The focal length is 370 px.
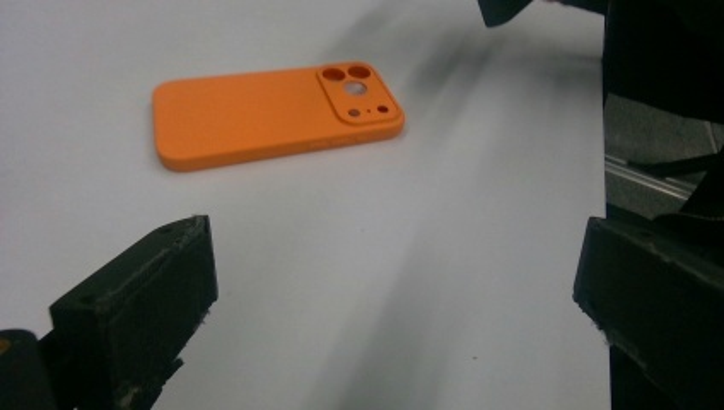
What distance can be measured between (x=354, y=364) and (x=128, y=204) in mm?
140

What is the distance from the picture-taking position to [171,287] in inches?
2.72

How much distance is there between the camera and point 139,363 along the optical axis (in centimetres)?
6.0

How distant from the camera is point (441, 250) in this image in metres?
0.199

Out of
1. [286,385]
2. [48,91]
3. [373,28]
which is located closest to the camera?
[286,385]

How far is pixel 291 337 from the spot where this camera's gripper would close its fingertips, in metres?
0.080

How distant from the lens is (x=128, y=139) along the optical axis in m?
0.218

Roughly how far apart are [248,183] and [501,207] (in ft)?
0.490

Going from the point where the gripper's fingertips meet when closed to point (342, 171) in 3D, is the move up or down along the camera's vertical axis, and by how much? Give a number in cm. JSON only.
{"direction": "up", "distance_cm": 2.8}

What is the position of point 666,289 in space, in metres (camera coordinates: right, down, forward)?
(0.055, 0.015, 0.067)

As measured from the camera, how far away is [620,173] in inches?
49.24

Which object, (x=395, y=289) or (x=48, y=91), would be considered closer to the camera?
(x=395, y=289)

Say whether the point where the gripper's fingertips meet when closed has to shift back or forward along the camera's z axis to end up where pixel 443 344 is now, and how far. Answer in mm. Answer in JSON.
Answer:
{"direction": "forward", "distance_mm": 54}

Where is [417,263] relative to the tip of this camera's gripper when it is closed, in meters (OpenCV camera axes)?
(0.019, 0.023, 0.078)

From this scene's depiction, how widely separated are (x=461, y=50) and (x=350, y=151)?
173 millimetres

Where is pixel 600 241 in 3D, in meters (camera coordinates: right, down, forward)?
(0.052, 0.008, 0.081)

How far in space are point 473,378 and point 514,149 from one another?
6.38 inches

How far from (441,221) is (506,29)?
26.4 cm

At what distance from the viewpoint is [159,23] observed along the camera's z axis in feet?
0.976

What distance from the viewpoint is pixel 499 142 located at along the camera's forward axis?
0.857 ft

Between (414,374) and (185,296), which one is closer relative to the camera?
(185,296)

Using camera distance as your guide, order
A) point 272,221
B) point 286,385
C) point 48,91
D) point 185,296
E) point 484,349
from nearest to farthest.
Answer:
point 185,296 < point 286,385 < point 484,349 < point 272,221 < point 48,91

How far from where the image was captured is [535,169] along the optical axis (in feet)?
0.817

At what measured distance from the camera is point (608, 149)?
1321 millimetres

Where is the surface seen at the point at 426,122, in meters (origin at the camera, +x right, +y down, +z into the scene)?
(0.045, -0.059, 0.264)

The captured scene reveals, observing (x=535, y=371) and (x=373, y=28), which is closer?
(x=535, y=371)

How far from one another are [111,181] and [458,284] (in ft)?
0.626
